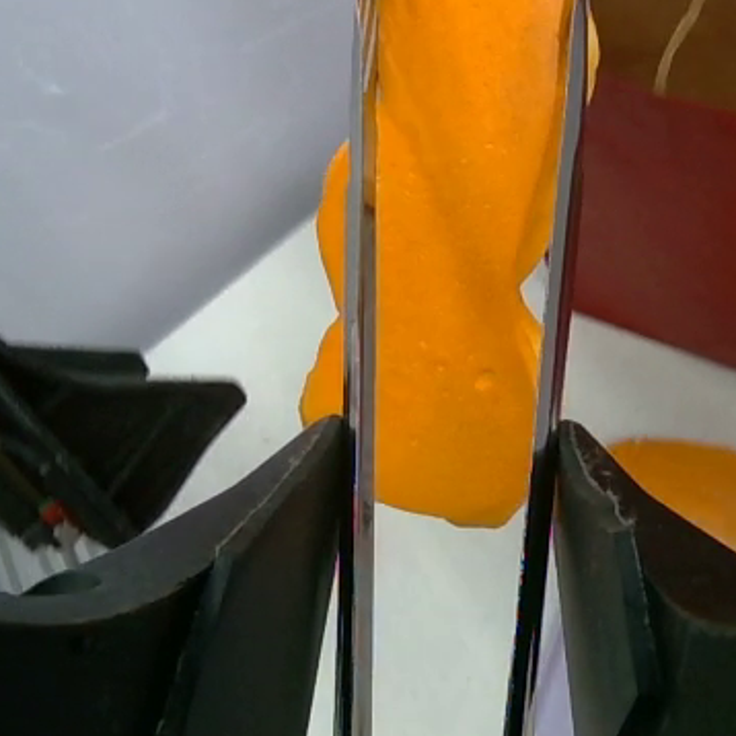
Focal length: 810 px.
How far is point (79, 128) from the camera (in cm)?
58.4
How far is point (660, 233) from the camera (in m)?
0.414
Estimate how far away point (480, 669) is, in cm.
49.8
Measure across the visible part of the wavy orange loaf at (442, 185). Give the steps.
Physical size ≈ 3.5 cm
Opposite edges: (378, 185), (554, 186)
Size in the image = √((554 - 378)² + (186 - 185)²) = 176 px
